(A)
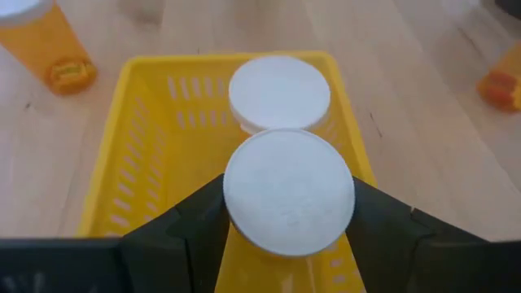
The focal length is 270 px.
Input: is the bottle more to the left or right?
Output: left
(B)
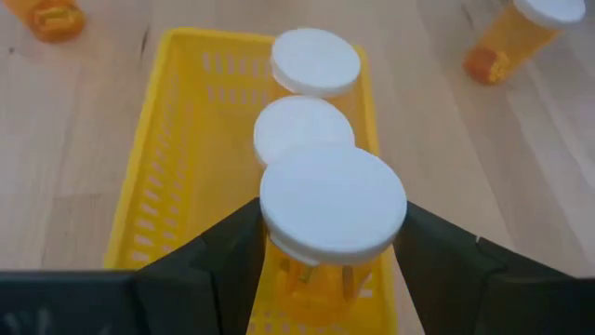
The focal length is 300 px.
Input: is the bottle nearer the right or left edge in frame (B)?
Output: right
